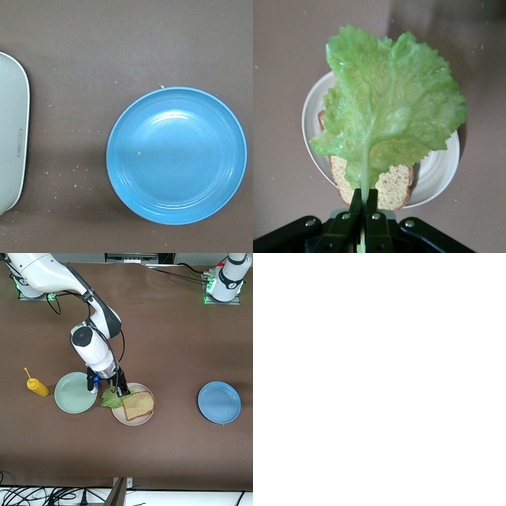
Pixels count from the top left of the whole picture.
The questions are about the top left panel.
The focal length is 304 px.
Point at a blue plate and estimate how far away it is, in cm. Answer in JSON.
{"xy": [177, 156], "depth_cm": 44.6}
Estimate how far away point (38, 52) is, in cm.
42.2
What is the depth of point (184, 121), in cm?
43.4
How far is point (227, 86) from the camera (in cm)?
43.3
